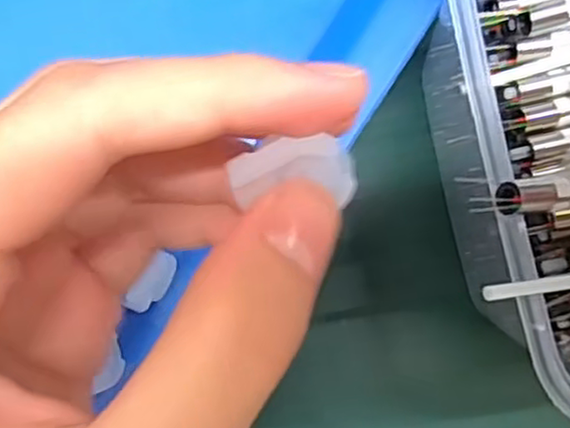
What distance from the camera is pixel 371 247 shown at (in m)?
0.184

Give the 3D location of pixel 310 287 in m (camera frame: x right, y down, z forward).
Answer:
(0.003, 0.011, 0.098)

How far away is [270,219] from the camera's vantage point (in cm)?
9.9

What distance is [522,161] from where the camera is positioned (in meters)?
0.160

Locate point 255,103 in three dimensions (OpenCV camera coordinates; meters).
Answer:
(-0.005, -0.015, 0.095)

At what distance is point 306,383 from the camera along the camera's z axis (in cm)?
18.2

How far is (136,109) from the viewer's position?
89mm

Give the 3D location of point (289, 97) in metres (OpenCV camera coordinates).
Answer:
(0.000, -0.016, 0.097)

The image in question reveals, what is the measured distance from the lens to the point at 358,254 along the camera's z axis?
0.603 ft

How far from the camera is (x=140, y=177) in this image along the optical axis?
0.400ft

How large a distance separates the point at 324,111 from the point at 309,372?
0.329ft

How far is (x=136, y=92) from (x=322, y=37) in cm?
11.2

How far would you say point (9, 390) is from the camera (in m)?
0.088

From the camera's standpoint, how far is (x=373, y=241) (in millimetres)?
184

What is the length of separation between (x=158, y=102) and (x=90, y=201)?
1.51 inches
